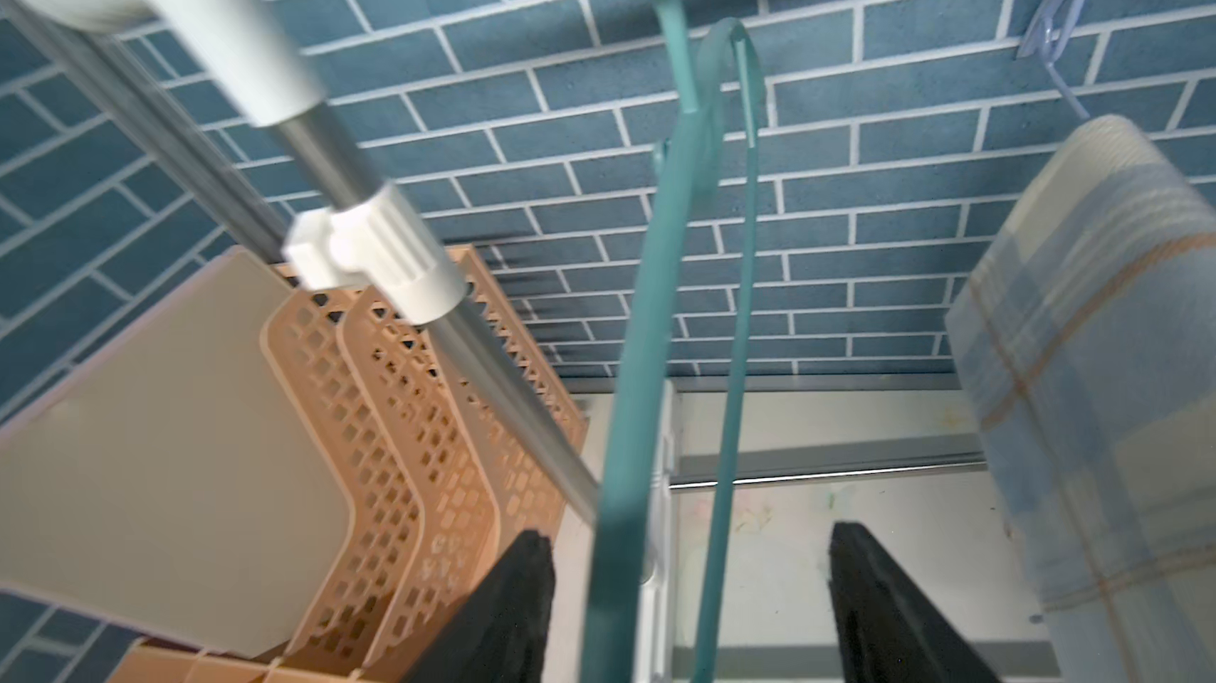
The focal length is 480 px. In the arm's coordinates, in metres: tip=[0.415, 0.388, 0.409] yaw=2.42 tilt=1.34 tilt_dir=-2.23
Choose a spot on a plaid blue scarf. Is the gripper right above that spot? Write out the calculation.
Plaid blue scarf: pixel (1141, 383)
Spot straight below the gripper: (681, 547)
Gap right in the picture ≈ 0.177 m
Gap up in the picture ≈ 0.092 m
Picture right, in the arm's axes = (cos(yaw), sin(yaw)) = (cos(2.42), sin(2.42)) = (-0.751, 0.661)
Picture up, in the arm's axes = (-sin(yaw), cos(yaw)) = (-0.661, -0.751)
Move = gap right × picture right + gap up × picture up = 0.177 × (-0.751, 0.661) + 0.092 × (-0.661, -0.751) = (-0.194, 0.048) m
Goal = tip + move = (0.415, 0.388) + (-0.194, 0.048) = (0.221, 0.436) m
Distance to move = √((-0.194)² + 0.048²) = 0.200 m
Lined up (within 0.02 m)? 0.200 ≥ 0.02, so no
